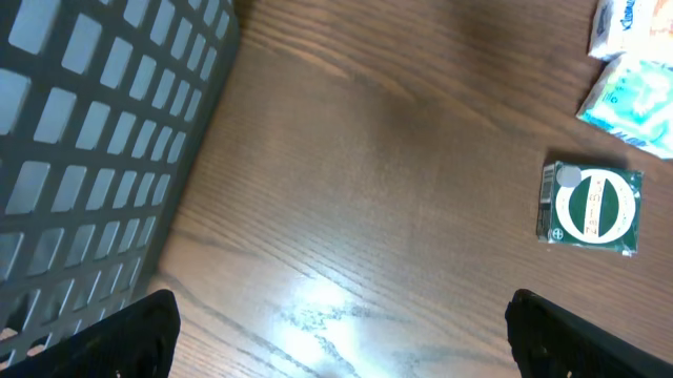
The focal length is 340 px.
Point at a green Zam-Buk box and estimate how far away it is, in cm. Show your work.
Location: (590, 194)
Opposite edges: (585, 247), (595, 167)
Size in the image = sqrt((595 - 585)^2 + (247 - 167)^2) = 81 px
True size ≈ 6.1 cm
Distance = focal length * true size / size in the image = 340 * 6.1 / 81 = 25.6 cm
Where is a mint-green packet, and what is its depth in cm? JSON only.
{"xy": [627, 106], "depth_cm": 25.2}
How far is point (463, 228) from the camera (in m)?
0.290
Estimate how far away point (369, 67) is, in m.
0.309
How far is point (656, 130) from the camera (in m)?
0.249
